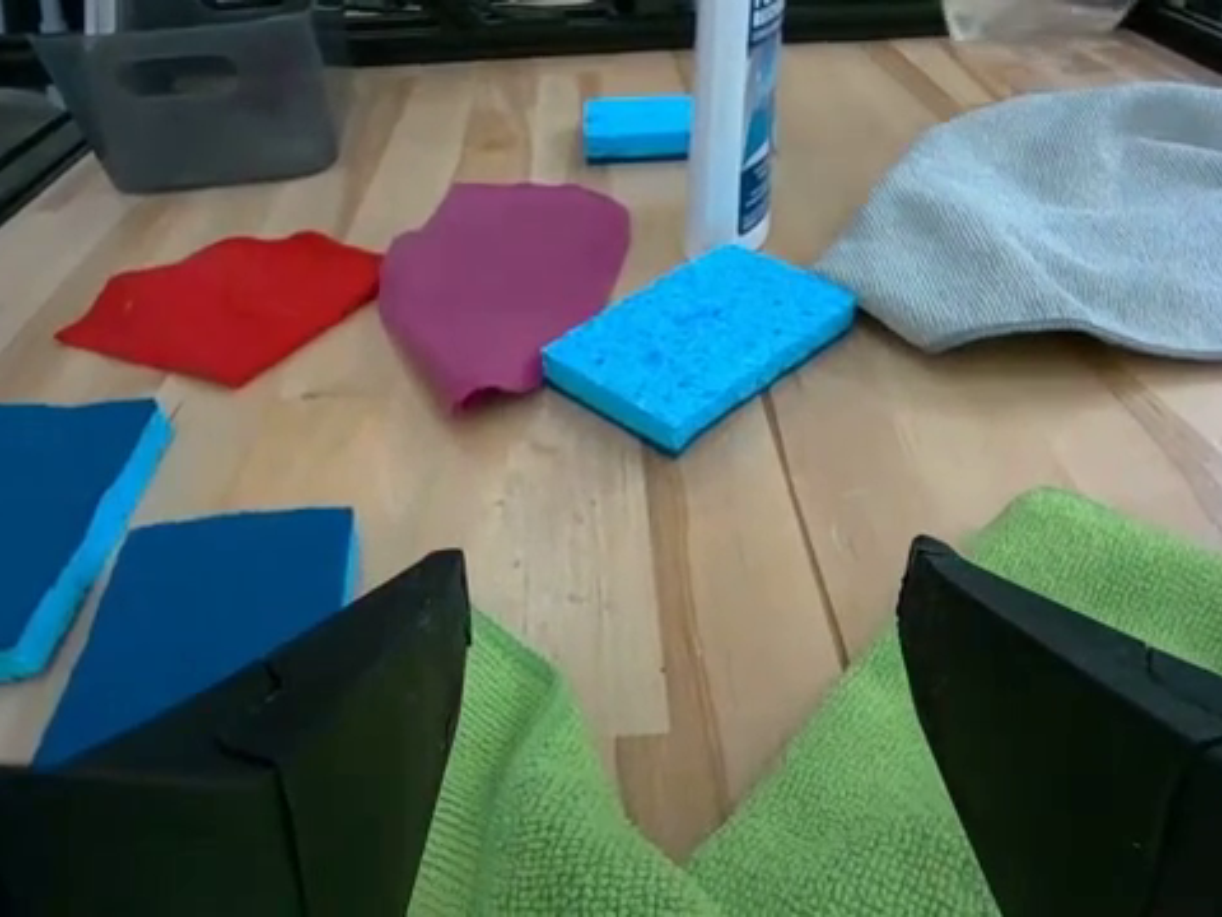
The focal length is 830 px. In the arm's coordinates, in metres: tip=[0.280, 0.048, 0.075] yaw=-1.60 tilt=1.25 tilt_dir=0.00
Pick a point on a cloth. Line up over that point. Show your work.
Cloth: at (790, 846)
Where the gripper would land: (708, 858)
Gap right in the image: about 0.016 m
Gap up in the image: about 0.002 m
Image right, in the arm's axes = (cos(yaw), sin(yaw)) = (cos(-1.60), sin(-1.60)) = (-0.029, -1.000)
Image up, in the arm's axes = (-sin(yaw), cos(yaw)) = (1.000, -0.029)
Move = gap right * image right + gap up * image up = 0.016 * (-0.029, -1.000) + 0.002 * (1.000, -0.029) = (0.002, -0.016) m
Target = tip + move = (0.280, 0.048) + (0.002, -0.016) = (0.282, 0.032) m
Distance to move = sqrt(0.002^2 + (-0.016)^2) = 0.016 m
Lined up already (within 0.02 m)? 0.016 < 0.02, so yes
